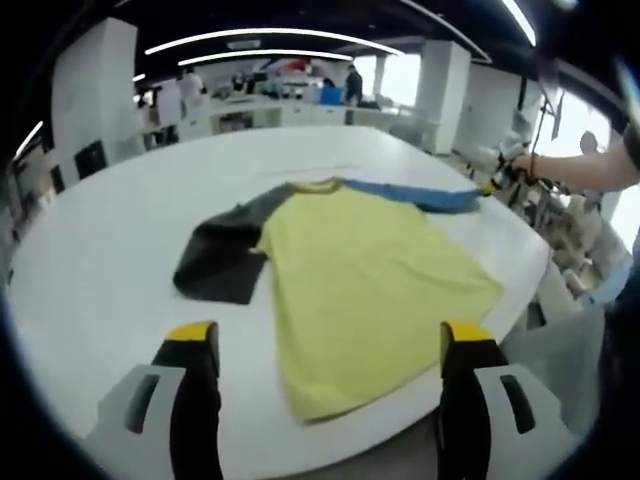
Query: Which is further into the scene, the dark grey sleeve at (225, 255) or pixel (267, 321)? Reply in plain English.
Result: Checking the dark grey sleeve at (225, 255) against pixel (267, 321), the farther from the camera turns out to be the dark grey sleeve at (225, 255).
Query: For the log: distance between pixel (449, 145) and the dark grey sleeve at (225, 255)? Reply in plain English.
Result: Measured point to point, pixel (449, 145) and the dark grey sleeve at (225, 255) are 183.7 inches apart.
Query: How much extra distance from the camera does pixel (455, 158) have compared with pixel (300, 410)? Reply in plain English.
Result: Pixel (455, 158) is farther from the camera than pixel (300, 410) by 135.0 inches.
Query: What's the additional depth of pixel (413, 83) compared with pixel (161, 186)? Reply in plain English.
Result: The extra depth of pixel (413, 83) over pixel (161, 186) is 125.3 inches.
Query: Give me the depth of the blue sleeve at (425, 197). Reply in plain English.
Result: From the viewpoint of this photo, the blue sleeve at (425, 197) is 19.3 inches away.
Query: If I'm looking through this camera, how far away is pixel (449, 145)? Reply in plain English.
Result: Pixel (449, 145) sits 141.7 inches from the camera.
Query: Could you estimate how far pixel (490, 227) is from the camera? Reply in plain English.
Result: The depth at pixel (490, 227) is 17.0 inches.
